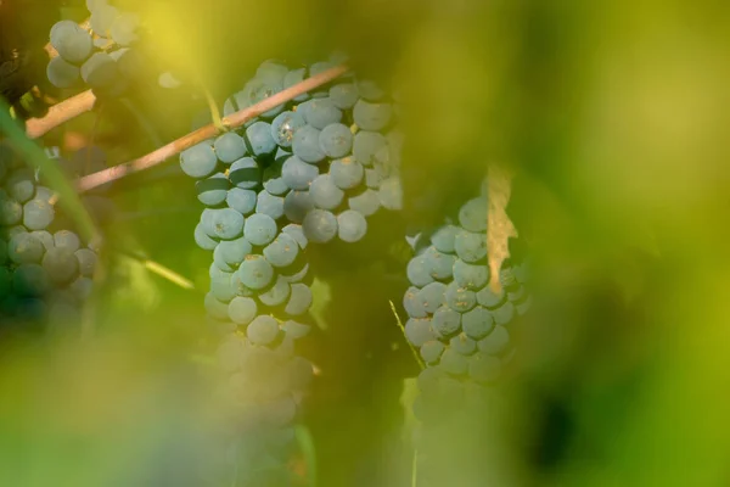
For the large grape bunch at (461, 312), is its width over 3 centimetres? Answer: Yes
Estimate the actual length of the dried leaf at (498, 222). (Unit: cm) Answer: 5.1 centimetres
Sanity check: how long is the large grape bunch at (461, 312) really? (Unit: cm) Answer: 9.9 centimetres
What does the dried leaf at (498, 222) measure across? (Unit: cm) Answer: 1.1 centimetres
